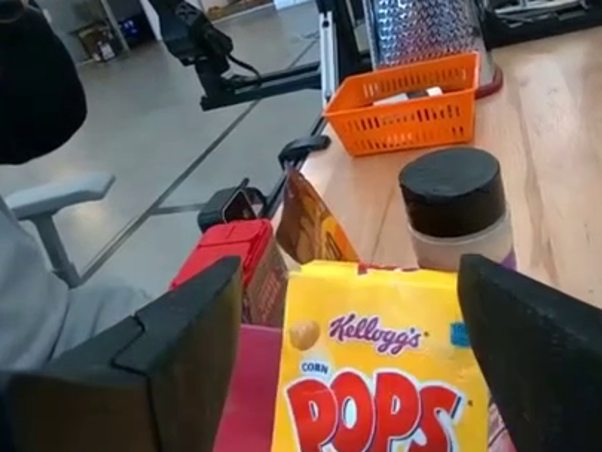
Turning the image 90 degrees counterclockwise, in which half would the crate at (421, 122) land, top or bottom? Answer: top
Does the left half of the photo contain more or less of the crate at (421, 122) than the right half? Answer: less
